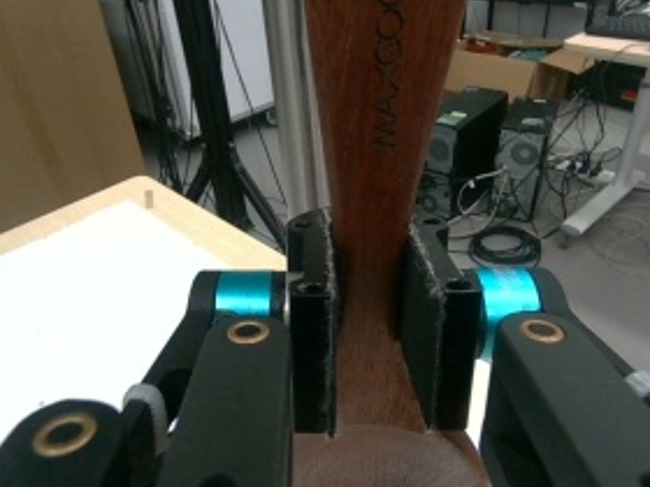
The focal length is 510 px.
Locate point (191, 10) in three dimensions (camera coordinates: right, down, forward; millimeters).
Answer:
(-379, -662, 1403)

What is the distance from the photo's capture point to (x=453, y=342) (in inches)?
3.09

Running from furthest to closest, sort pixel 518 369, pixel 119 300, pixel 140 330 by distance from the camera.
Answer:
pixel 119 300
pixel 140 330
pixel 518 369

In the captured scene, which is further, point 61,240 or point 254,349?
point 61,240

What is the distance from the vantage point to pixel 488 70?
94.60 inches

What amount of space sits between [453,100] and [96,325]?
5.148ft

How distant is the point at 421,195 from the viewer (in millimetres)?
1834

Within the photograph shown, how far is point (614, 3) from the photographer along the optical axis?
7.992ft

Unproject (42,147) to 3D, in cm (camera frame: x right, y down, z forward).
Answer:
(-106.8, -36.5, 186.4)

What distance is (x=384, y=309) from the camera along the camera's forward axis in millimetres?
98

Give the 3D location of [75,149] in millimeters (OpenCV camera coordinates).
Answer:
(-985, -371, 1950)

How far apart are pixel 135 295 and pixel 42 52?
1567 mm

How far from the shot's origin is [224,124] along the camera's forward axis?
158.7 cm

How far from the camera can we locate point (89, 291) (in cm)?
60.9

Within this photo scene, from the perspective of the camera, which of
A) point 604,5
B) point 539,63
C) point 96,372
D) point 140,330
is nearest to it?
point 96,372

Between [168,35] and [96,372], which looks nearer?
[96,372]

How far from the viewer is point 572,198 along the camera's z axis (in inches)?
73.53

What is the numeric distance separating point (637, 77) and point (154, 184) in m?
2.428

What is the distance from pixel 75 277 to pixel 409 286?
63.8 centimetres

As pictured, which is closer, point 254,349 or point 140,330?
point 254,349

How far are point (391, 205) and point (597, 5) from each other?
2.983 meters

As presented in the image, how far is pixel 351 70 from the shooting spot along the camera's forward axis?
0.070 m

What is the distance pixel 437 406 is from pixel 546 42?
2.814m
